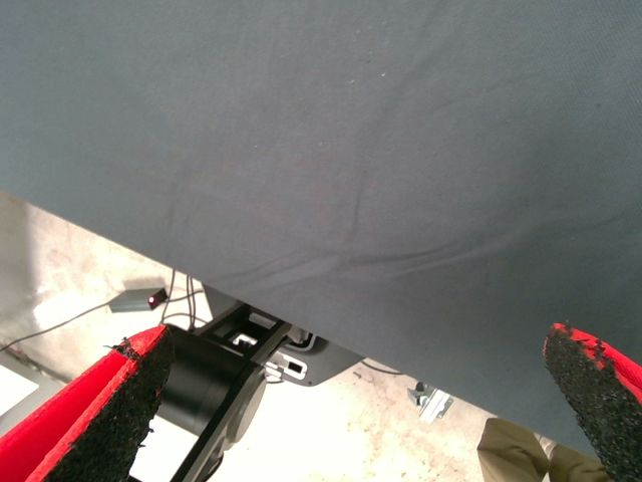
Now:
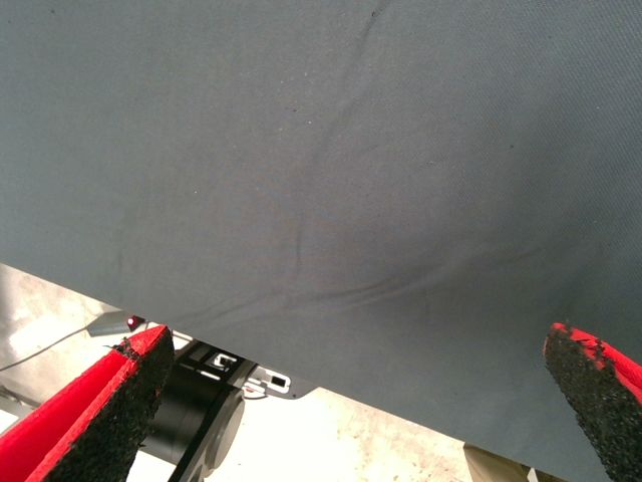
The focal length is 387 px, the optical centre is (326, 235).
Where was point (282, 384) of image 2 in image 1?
[298, 370]
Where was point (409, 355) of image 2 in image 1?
[462, 327]
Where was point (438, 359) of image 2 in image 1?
[493, 333]
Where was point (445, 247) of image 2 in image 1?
[514, 212]
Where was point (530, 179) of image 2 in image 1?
[614, 141]
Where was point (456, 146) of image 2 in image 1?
[537, 104]
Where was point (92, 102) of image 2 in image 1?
[159, 49]
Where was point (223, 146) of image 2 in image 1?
[289, 97]
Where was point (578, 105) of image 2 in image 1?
out of view
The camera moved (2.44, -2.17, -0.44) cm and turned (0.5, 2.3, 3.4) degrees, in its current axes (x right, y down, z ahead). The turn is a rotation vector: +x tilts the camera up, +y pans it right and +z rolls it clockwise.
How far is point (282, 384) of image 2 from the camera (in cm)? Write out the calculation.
Same point in image 1: (298, 370)
Lens distortion: small
Corrected for the turn = (298, 370) rotated by (-0.5, -2.3, -3.4) degrees = (290, 376)
Shift in x = 290 - 282 = 8 px, too small to triangulate
Depth by eye ≈ 102.1 cm
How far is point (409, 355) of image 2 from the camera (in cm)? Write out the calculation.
Same point in image 1: (462, 327)
Lens distortion: small
Corrected for the turn = (462, 327) rotated by (-0.5, -2.3, -3.4) degrees = (450, 322)
Shift in x = 450 - 409 = 41 px
Pixels from centre = 450 - 326 = 124 px
Depth = (focal length · move right - pixels from centre · move ahead) / shift = (387 · 2.44 - 124 · (-0.44)) / 41 = (944.28 - (-54.56)) / 41 = 998.84 / 41 = 24.4 cm
